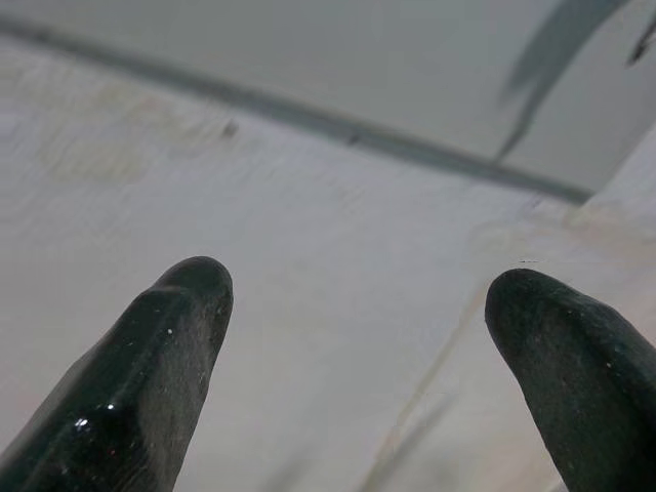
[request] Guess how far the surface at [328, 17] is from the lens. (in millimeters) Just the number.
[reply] 156
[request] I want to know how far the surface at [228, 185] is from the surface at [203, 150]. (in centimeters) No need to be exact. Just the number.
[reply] 2
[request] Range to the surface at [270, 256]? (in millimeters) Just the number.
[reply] 219
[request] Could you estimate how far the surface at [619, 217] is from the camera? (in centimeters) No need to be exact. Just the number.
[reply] 27
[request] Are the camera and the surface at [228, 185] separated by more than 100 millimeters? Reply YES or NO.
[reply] YES
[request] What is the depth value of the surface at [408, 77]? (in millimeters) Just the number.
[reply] 176
